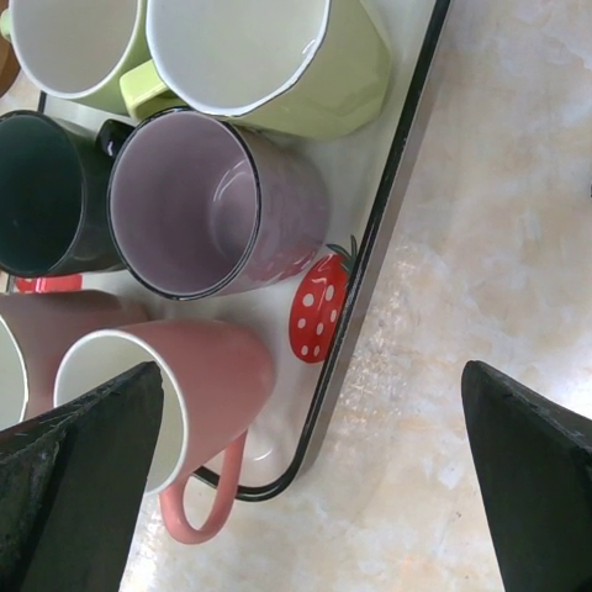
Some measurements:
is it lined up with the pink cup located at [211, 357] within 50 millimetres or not Nope
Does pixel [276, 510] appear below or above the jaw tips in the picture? Below
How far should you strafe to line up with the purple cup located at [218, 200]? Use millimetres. left by 61
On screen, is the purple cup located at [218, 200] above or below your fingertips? Above
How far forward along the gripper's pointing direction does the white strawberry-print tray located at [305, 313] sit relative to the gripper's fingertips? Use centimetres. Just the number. 12.1
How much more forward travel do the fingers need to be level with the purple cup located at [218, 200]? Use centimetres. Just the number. 17.7
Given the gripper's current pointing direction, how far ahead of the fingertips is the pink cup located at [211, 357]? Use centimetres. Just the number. 7.4
